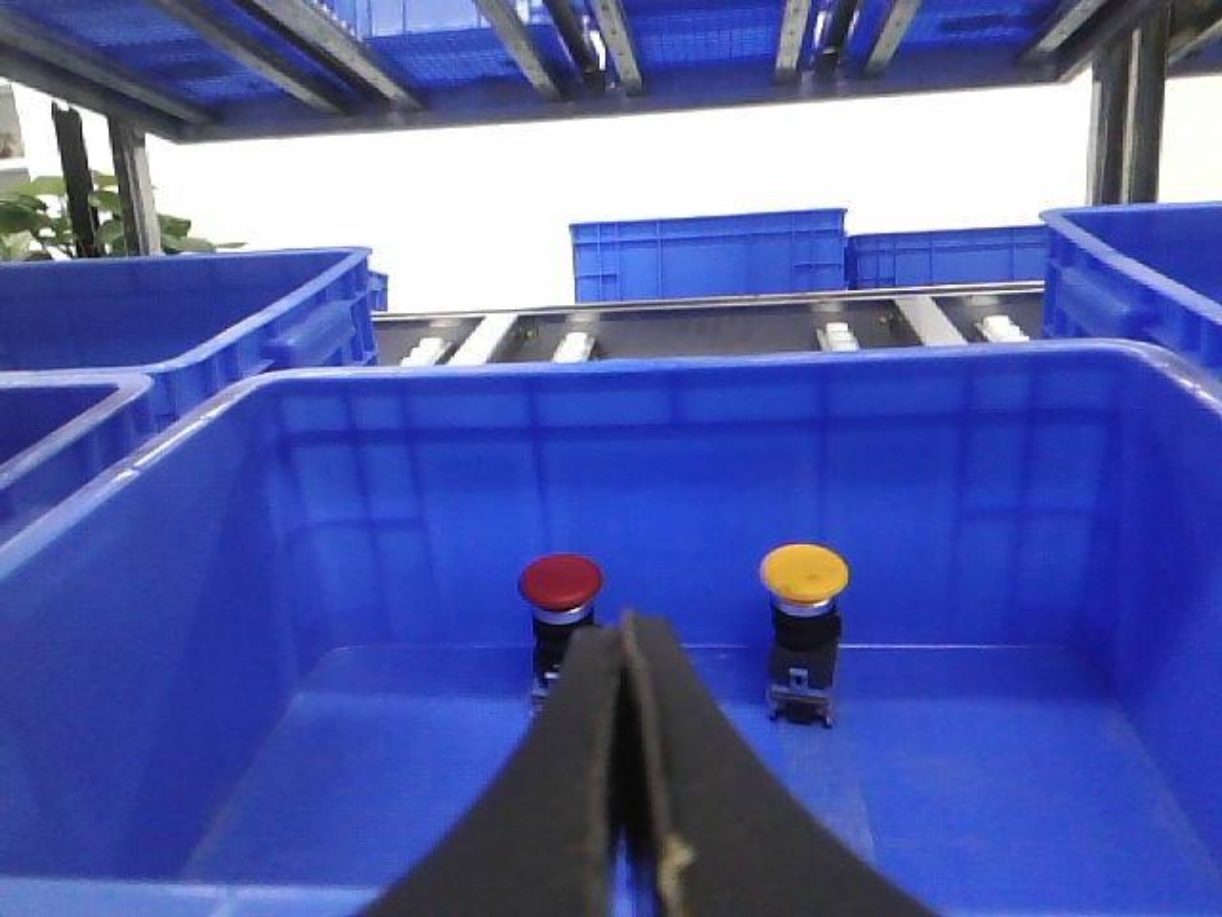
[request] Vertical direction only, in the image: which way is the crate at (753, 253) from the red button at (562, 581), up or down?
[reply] up
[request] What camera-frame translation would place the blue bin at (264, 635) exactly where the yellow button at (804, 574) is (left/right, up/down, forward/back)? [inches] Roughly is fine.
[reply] right by 10, up by 1, back by 2
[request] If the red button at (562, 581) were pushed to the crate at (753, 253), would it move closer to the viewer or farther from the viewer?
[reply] farther
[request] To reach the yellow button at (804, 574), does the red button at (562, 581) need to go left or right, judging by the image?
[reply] right
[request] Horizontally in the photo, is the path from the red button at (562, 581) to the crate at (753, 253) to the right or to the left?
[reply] right
